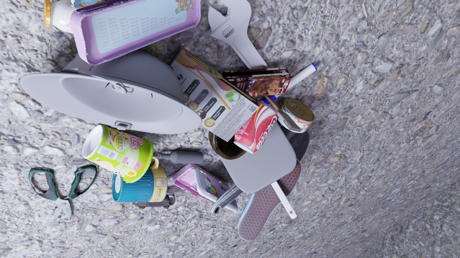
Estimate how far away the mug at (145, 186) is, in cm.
75.8
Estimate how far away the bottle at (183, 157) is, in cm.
78.8
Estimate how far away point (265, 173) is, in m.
0.843
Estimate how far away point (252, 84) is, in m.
0.677
